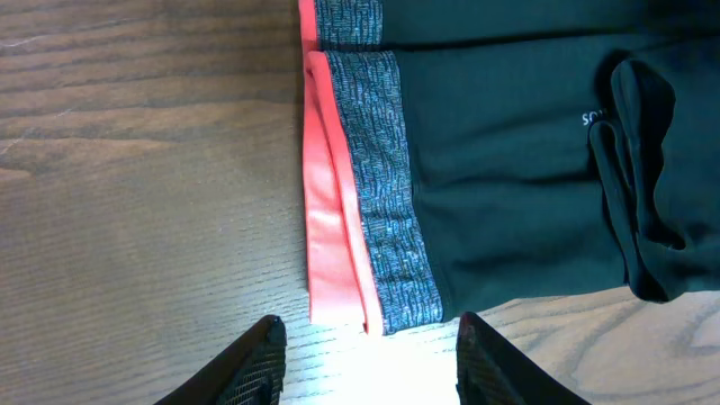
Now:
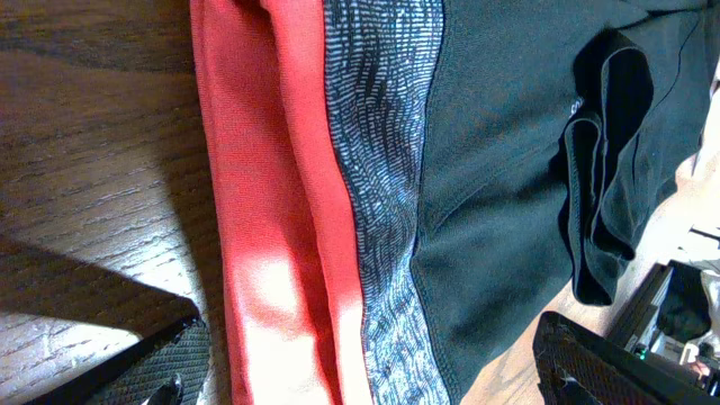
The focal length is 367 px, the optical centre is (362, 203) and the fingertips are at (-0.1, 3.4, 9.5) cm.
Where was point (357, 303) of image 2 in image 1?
[353, 190]
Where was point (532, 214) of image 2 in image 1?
[556, 201]
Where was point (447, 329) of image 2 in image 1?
[448, 257]
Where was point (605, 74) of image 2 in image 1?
[619, 86]
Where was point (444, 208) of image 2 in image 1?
[443, 175]
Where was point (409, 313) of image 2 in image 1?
[406, 226]
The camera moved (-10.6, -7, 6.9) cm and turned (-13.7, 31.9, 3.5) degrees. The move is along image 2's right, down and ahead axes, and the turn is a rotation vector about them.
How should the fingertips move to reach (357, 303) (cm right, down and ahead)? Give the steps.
Same point in image 1: (353, 190)
Lens distortion: small
Corrected for the turn = (353, 190) rotated by (13.7, -31.9, -3.5) degrees = (110, 93)
Disparity in x = 110 - 357 = -247 px
Pixels from centre = 110 - 362 = -252 px
Depth = (focal length * move right - pixels from centre * move ahead) / disparity = (367 * (-10.6) - (-252) * 6.9) / (-247) = (-3890.2 - (-1738.8)) / (-247) = -2151.4 / (-247) = 8.7 cm
Right of the camera = (x - centre x) * depth / focal length = (357 - 362) * 8.7 / 367 = -0.1 cm
Down from the camera = (y - centre y) * depth / focal length = (303 - 203) * 8.7 / 367 = 2.4 cm
Offset = (right, down, depth) - fingertips = (-0.1, 2.4, 8.7) - (-0.1, 3.4, 9.5) = (0.0, -1.0, -0.8) cm
Between the fingers? maybe
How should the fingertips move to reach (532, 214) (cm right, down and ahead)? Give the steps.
Same point in image 1: (556, 201)
Lens distortion: small
Corrected for the turn = (556, 201) rotated by (13.7, -31.9, -3.5) degrees = (335, 110)
Disparity in x = 335 - 532 = -197 px
Pixels from centre = 335 - 362 = -27 px
Depth = (focal length * move right - pixels from centre * move ahead) / disparity = (367 * (-10.6) - (-27) * 6.9) / (-197) = (-3890.2 - (-186.3)) / (-197) = -3703.9 / (-197) = 18.8 cm
Right of the camera = (x - centre x) * depth / focal length = (532 - 362) * 18.8 / 367 = 8.7 cm
Down from the camera = (y - centre y) * depth / focal length = (214 - 203) * 18.8 / 367 = 0.6 cm
Offset = (right, down, depth) - fingertips = (8.7, 0.6, 18.8) - (-0.1, 3.4, 9.5) = (8.8, -2.8, 9.3) cm
Between the fingers? no
